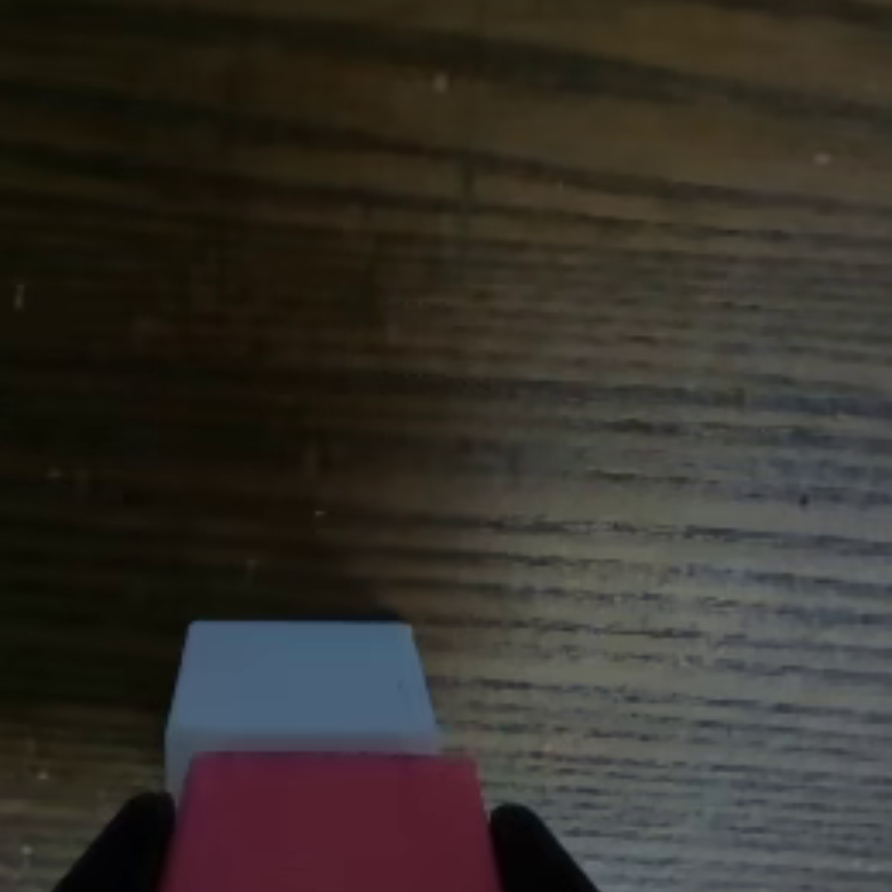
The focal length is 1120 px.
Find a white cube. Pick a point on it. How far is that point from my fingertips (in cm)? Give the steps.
Where the fingertips would meet: pixel (321, 877), depth ≈ 9.6 cm
White cube: pixel (286, 684), depth ≈ 11.3 cm
Forward = object depth - fingertip depth = 11.3 - 9.6 = 1.7 cm
Right of the fingertips ≈ -0.4 cm
Down from the fingertips ≈ -1.4 cm
Straight-line distance = √(forward² + right² + down²) = √(1.7² + (-0.4)² + (-1.4)²) = 2.2 cm
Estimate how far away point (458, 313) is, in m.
0.121
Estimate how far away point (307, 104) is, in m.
0.115
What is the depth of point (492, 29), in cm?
11.4
